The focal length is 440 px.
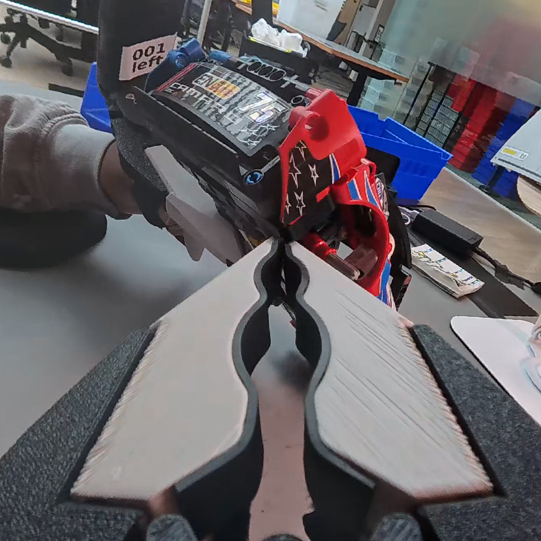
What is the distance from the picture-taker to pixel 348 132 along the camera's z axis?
0.143 metres

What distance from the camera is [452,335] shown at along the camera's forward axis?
0.470 meters

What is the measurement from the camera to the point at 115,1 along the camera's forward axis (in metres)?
0.246

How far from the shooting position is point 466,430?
0.071m

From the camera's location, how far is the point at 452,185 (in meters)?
4.486

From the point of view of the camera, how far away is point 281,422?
298mm

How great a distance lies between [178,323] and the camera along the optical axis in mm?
97

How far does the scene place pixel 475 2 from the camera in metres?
4.855

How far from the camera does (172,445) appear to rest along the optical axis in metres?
0.070
